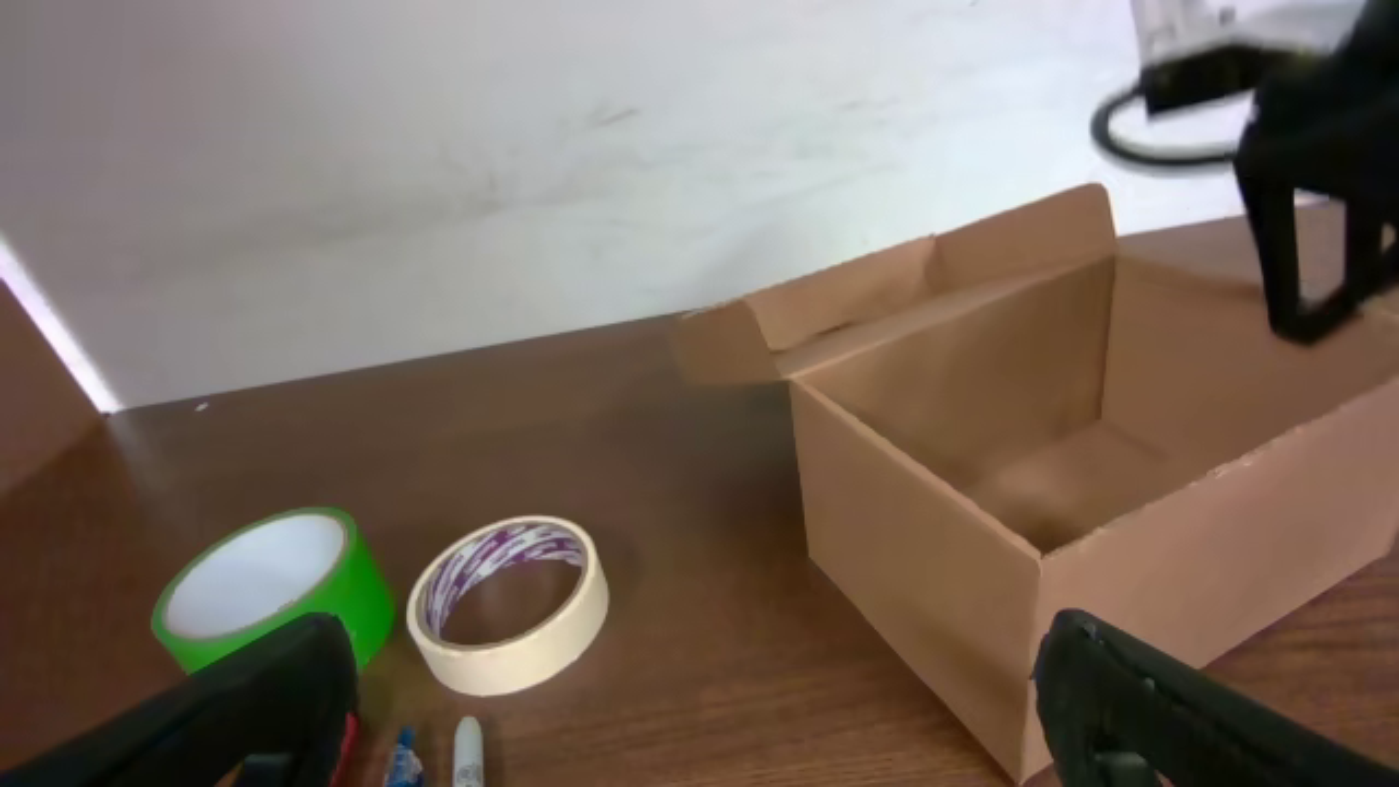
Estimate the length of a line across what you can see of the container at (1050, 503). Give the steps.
Actual span: about 23.0 cm
Opposite edges: (973, 223), (1238, 643)
Apparent span = sqrt((1238 - 973)^2 + (643 - 223)^2) = 497 px
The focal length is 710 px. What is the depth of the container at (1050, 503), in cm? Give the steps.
Distance from the camera = focal length * actual span / apparent span = 710 * 23.0 / 497 = 32.9 cm
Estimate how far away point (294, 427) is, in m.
0.563
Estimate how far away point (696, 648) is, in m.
0.309
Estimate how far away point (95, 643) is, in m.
0.380
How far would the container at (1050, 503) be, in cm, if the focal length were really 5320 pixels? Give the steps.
Distance from the camera = focal length * actual span / apparent span = 5320 * 23.0 / 497 = 246.2 cm
